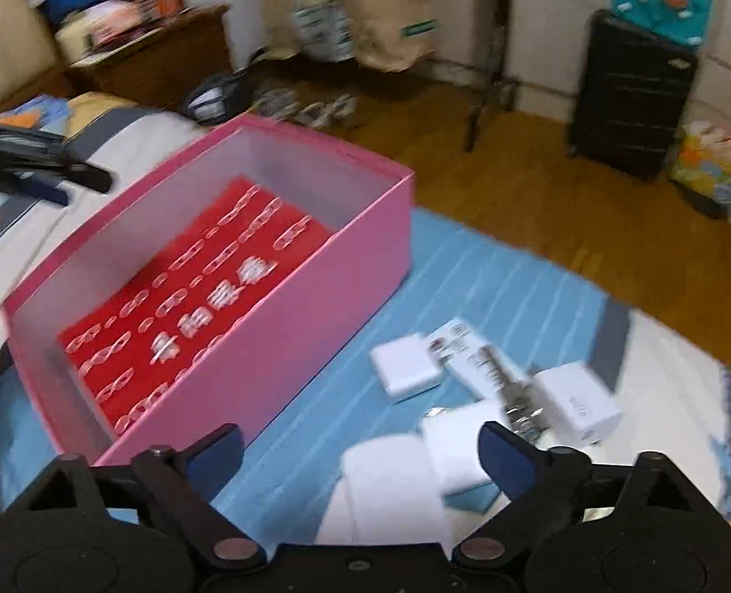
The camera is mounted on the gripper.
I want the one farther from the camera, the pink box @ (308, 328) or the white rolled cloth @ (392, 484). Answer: pink box
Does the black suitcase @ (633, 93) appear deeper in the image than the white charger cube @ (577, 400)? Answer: yes
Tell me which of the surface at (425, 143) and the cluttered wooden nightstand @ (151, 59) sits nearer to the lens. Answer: cluttered wooden nightstand @ (151, 59)
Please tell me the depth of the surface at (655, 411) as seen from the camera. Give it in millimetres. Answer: 265
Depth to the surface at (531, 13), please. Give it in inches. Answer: 43.0
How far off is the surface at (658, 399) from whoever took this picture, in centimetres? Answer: 27.1
